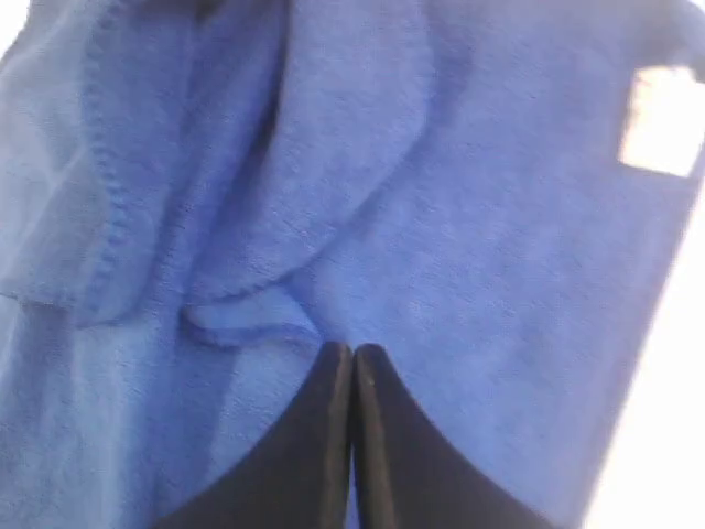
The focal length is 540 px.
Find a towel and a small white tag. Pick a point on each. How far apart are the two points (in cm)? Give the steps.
Towel: pixel (496, 287), depth ≈ 16.2 cm
Small white tag: pixel (661, 122), depth ≈ 14.9 cm
Offset across the image ≈ 6.1 cm
Depth offset = 16.2 - 14.9 = 1.3 cm
Total distance = √(offset across the image² + depth offset²) = √(6.1² + 1.3²) = 6.2 cm
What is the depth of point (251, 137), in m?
0.183
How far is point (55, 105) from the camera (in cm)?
23.4
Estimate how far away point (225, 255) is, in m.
0.178
